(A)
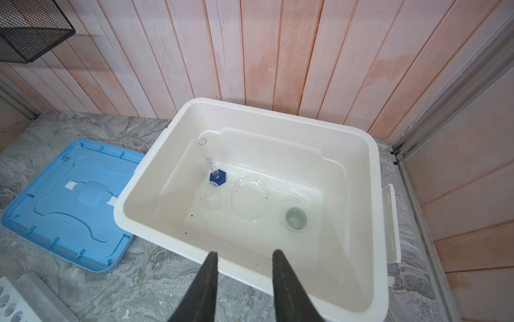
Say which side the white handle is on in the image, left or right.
right
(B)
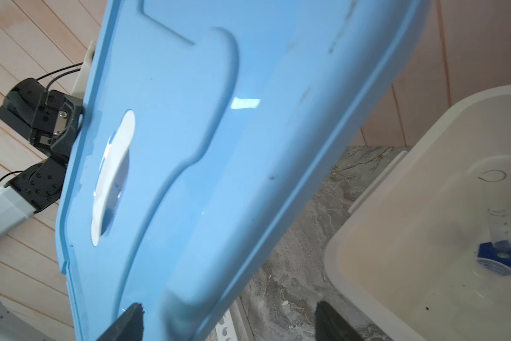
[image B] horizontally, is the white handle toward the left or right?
left
